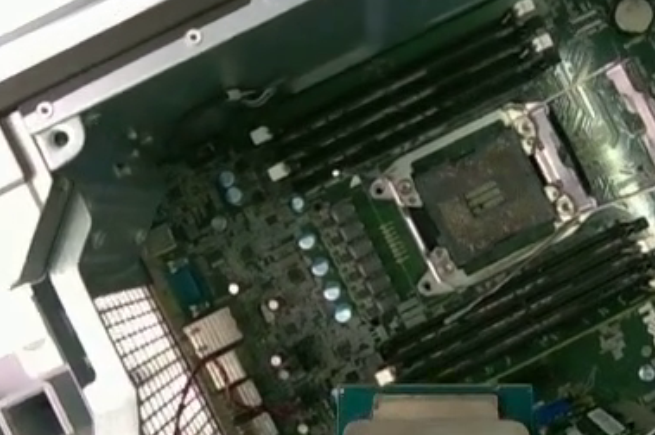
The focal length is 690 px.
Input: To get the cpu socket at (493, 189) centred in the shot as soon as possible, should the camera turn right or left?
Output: right
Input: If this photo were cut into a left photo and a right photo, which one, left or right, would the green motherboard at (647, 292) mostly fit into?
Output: right
